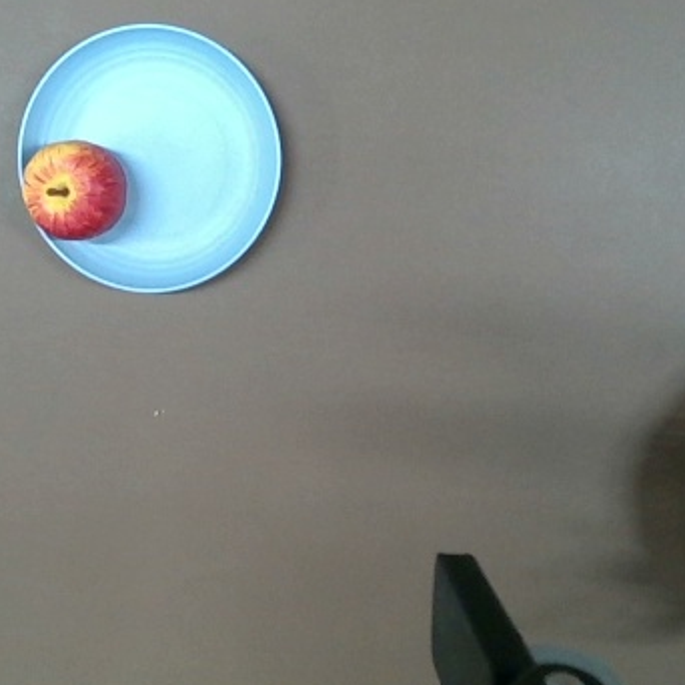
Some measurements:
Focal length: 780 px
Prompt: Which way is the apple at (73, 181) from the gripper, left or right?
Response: From what I can see, left.

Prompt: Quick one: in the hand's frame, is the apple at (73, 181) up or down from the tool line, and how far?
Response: I'd say 11.5 centimeters up.

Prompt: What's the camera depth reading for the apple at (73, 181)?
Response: It's roughly 55.2 centimeters from the lens.

